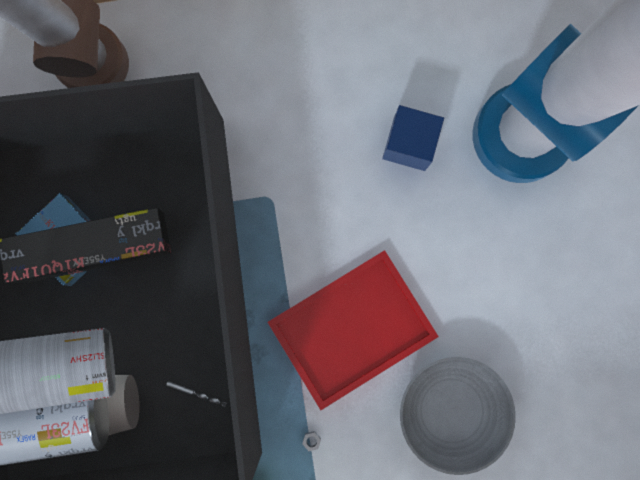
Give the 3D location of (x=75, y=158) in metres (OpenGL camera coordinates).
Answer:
(-0.296, 0.099, -0.806)

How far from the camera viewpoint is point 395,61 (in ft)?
2.699

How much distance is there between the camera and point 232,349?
0.635 meters

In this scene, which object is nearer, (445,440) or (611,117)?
(611,117)

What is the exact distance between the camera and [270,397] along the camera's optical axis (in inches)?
30.84

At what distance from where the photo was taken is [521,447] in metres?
0.781

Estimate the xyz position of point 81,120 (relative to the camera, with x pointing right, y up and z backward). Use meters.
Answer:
(-0.261, 0.131, -0.728)

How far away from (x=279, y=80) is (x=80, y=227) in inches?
11.58

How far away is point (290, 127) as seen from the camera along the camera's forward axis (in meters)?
0.815

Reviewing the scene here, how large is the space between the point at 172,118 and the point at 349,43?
23.8 cm

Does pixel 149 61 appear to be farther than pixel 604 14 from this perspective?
Yes

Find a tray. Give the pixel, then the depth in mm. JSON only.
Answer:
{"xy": [352, 330], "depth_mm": 788}

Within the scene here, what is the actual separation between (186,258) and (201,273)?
2.6 centimetres

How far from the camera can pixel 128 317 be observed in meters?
0.788

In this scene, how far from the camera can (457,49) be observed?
824 millimetres

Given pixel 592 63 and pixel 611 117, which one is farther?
pixel 611 117

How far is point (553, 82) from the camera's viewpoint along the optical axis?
1.841 ft

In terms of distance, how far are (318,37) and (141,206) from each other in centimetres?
30.0

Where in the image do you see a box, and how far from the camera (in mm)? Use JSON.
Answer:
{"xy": [84, 246], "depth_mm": 731}
